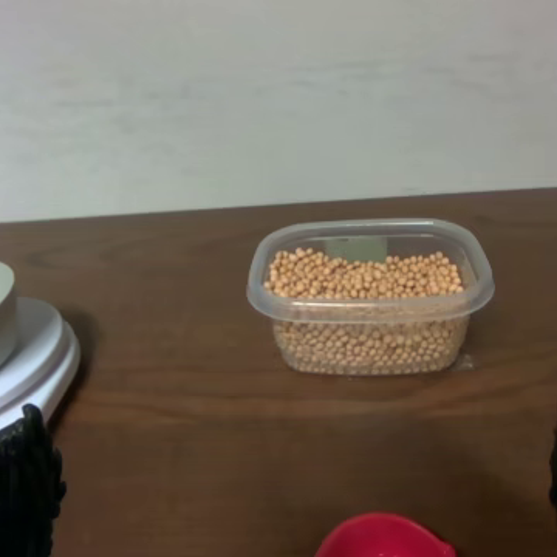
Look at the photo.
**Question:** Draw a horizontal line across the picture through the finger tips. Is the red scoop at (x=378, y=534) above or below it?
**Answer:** The red scoop at (x=378, y=534) appears below the finger tips in the picture.

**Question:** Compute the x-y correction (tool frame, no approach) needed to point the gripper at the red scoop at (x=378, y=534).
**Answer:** Needs 3.7 cm to the right and 12.2 cm down to point at the red scoop at (x=378, y=534).

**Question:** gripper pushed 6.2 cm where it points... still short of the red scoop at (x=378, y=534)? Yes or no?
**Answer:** yes

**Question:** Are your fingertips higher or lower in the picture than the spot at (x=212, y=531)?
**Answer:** The fingertips are higher in the picture.

